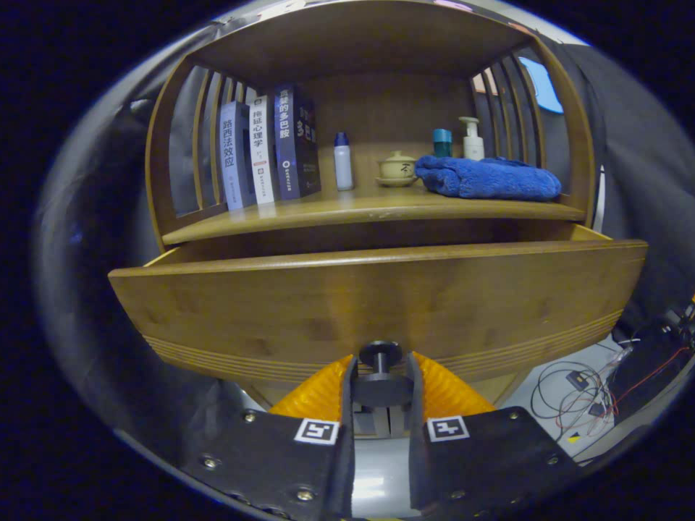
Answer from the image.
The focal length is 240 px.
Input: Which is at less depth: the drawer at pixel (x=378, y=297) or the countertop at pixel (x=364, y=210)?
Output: The drawer.
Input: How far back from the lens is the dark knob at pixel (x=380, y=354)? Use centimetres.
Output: 13.3 cm.
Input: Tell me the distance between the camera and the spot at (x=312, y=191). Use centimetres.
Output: 46.6 cm.
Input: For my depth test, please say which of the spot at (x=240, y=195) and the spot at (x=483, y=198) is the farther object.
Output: The spot at (x=240, y=195).
